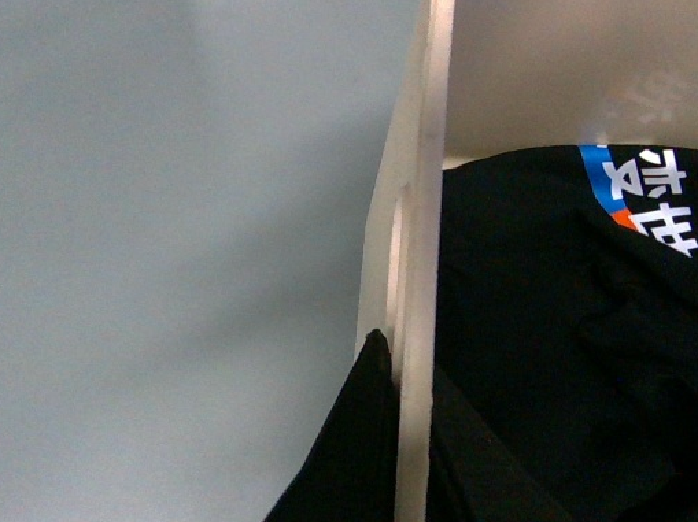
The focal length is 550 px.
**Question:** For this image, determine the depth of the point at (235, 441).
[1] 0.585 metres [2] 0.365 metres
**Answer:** [2] 0.365 metres

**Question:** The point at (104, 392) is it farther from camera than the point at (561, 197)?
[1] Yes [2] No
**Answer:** [1] Yes

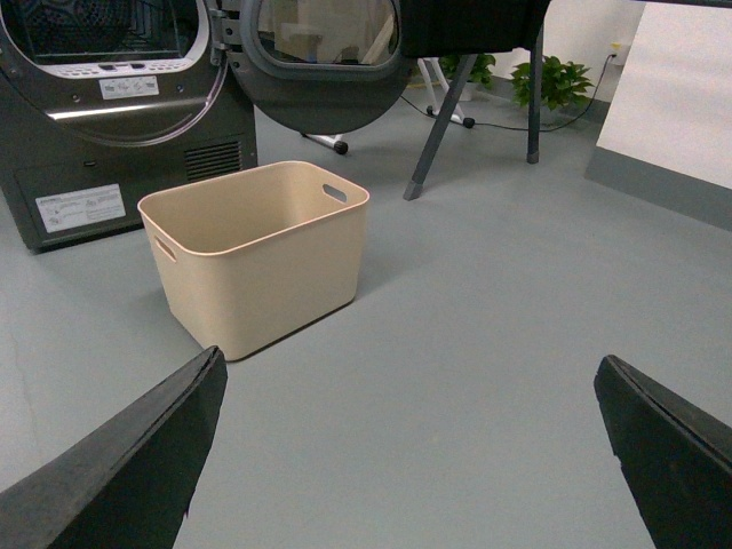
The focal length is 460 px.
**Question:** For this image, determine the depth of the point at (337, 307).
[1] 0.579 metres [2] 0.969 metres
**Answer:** [2] 0.969 metres

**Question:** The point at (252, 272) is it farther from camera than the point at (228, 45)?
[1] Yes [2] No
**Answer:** [2] No

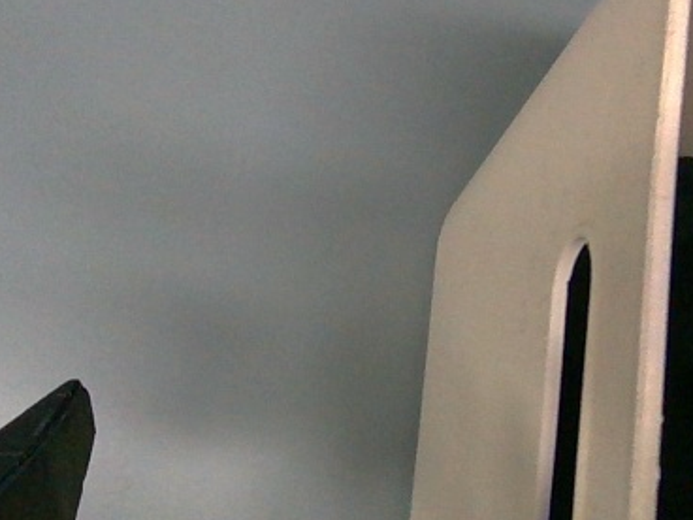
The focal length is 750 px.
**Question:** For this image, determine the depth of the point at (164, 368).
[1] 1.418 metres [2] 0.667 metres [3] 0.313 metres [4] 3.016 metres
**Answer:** [3] 0.313 metres

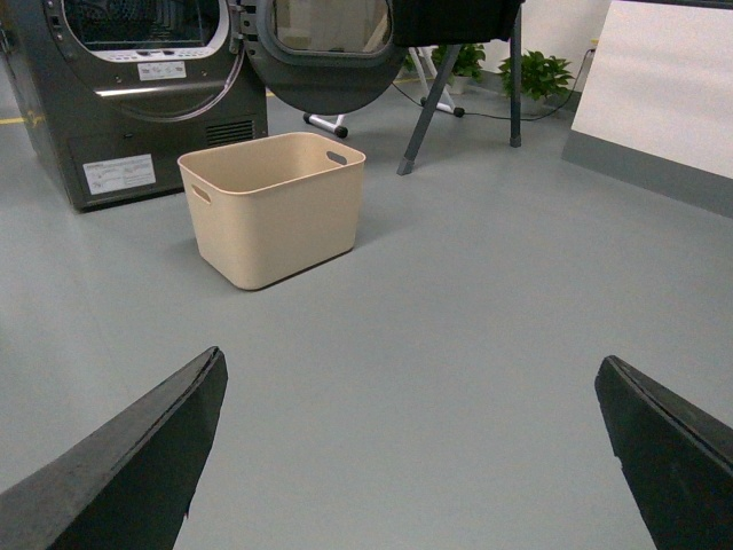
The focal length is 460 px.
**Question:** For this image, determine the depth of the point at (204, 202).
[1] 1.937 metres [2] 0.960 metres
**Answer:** [2] 0.960 metres

